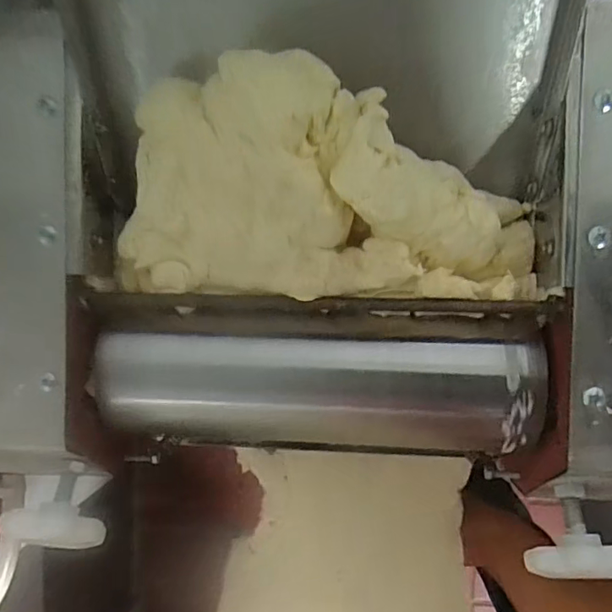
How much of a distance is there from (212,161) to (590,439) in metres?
0.279

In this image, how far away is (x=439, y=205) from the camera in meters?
0.316

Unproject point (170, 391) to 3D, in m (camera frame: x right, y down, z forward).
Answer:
(-0.100, 0.063, 0.397)

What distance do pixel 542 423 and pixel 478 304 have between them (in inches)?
3.50

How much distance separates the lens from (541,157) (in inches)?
13.89

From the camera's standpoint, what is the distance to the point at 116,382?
0.378 m

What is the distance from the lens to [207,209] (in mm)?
321

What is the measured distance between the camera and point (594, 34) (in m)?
0.311

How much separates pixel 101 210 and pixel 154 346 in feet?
0.334

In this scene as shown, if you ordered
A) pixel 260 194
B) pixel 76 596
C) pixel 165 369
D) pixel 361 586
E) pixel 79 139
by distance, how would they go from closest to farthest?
pixel 260 194 < pixel 79 139 < pixel 165 369 < pixel 361 586 < pixel 76 596

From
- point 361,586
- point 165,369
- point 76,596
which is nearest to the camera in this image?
point 165,369

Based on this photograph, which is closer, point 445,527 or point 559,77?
point 559,77

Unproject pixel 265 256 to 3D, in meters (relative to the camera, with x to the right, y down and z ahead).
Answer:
(-0.025, -0.030, 0.329)

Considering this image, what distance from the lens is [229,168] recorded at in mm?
301

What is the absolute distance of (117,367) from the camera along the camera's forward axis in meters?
0.378

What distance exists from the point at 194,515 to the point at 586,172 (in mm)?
1156

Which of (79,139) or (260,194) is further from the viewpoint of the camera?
(79,139)

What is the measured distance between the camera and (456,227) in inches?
12.70

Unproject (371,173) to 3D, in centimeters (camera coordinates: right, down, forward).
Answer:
(3.5, -7.0, 28.5)

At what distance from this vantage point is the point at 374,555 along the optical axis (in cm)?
49.8

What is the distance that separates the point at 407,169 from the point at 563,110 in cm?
10.5

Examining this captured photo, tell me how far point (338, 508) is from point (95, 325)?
287mm

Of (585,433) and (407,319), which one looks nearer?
(585,433)
